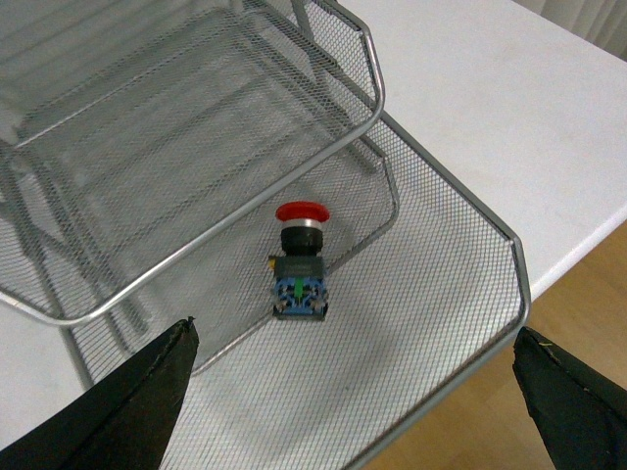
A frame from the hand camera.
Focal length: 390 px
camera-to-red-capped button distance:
28 cm
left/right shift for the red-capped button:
2 cm left
